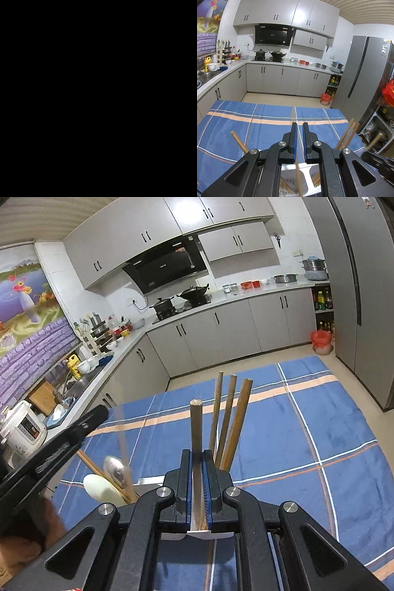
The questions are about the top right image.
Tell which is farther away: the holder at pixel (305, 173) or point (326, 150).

The holder at pixel (305, 173)

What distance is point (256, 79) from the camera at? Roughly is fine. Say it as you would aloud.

One hundred ninety-one centimetres

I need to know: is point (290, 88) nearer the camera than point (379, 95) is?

No

